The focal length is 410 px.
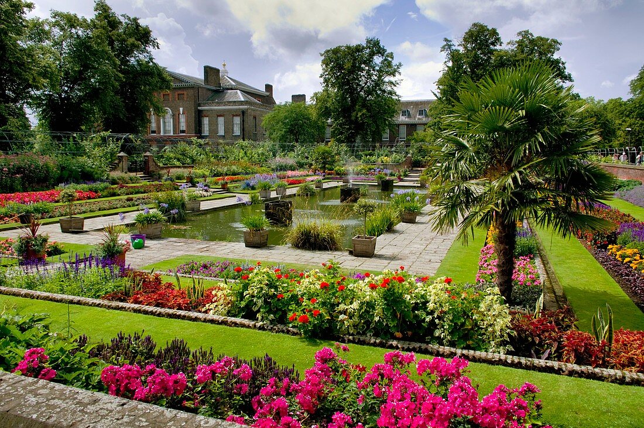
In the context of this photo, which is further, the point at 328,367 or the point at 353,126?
the point at 353,126

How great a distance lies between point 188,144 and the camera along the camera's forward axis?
38406 millimetres

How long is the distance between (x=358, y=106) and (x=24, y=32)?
31.2 meters

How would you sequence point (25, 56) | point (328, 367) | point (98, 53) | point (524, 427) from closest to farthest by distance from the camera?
point (524, 427), point (328, 367), point (25, 56), point (98, 53)

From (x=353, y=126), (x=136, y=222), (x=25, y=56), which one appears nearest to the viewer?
(x=136, y=222)

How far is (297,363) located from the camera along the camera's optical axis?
3.90 metres

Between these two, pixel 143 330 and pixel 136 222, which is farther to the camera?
pixel 136 222

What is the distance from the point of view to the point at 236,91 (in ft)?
174

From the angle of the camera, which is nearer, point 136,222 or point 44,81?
point 136,222

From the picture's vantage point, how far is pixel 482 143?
5.82 meters

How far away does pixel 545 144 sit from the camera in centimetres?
497

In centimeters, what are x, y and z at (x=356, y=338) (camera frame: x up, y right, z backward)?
(-135, 37, -445)

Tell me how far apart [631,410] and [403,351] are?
1.88 m

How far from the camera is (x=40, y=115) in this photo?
3306 cm

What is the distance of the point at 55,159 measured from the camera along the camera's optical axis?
21.6 m

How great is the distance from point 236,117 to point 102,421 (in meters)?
52.8

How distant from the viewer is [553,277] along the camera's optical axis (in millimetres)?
7367

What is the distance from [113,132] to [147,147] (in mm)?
7672

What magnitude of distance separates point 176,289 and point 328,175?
3136cm

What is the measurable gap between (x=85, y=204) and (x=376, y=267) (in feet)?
43.2

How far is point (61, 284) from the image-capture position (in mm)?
6234

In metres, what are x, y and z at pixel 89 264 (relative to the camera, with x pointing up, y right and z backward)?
(-0.84, -3.86, -6.79)

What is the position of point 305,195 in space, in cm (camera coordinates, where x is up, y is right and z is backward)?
(104, -93, -2267)
